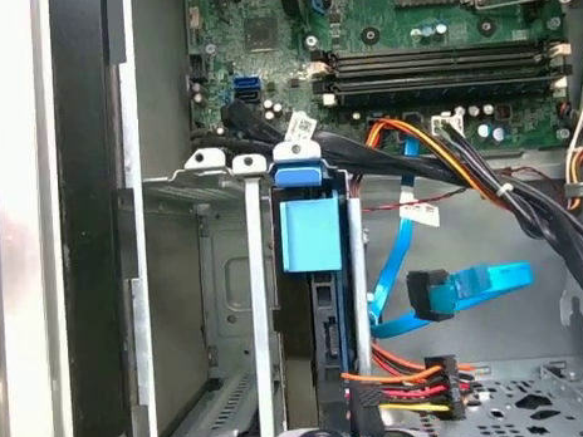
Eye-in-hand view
Query: Which is closest to the camera between the point at (240,171) and the spot at (545,412)?
Result: the point at (240,171)
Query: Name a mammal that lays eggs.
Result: The platypus is a mammal that lays eggs.
Query: How far away from the viewer does the point at (361,219) sit?
Result: 0.193 m
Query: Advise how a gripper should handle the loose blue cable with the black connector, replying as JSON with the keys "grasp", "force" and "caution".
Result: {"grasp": "hold the connector body rather than the cable", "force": "gentle", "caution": "avoid sharply bending the cable or tugging on it"}
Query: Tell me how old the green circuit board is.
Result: Can't tell its age from the photo.
Query: From this vantage point, how far off is the point at (572,18)?
Result: 0.320 m
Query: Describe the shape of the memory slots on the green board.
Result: Long, narrow and straight.
